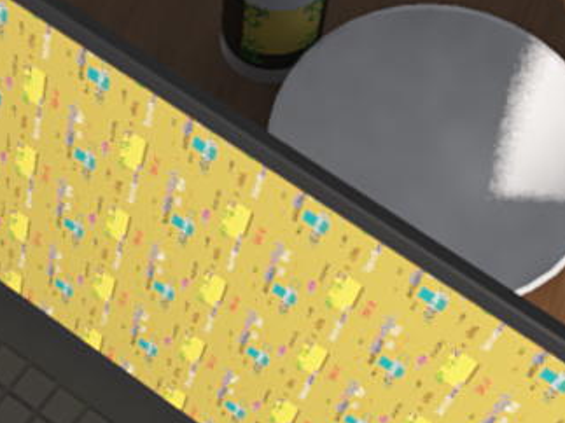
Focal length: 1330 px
Looking at this photo, what's the depth of the laptop at (98, 404)? -> 66.2 cm
How far is the bowl at (455, 133) from where the picture was taken? -> 74.4 cm
So is the surface at (224, 236) further from the camera than 100 cm, would you say? -> no
Please tell me the depth of the surface at (434, 252) as seen from the camera. -> 48.2 cm
Q: distance between the bowl at (455, 133) and the laptop at (98, 404)? -> 24.7 cm
